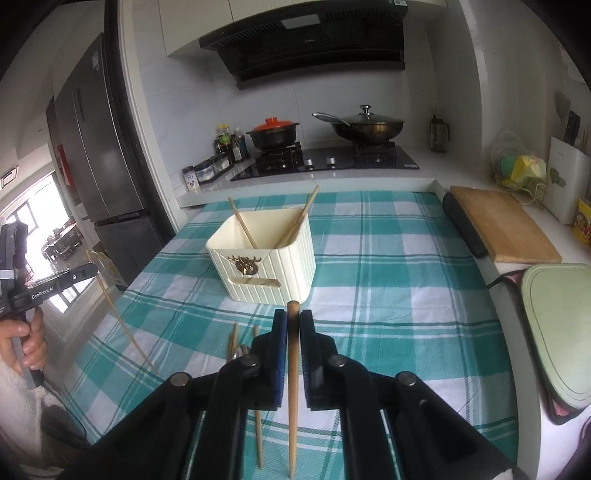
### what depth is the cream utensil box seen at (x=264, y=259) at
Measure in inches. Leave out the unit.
13.1

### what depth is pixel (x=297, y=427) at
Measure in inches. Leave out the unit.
8.8

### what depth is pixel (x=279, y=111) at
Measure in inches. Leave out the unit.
43.2

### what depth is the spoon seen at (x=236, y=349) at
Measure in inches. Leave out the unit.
12.2

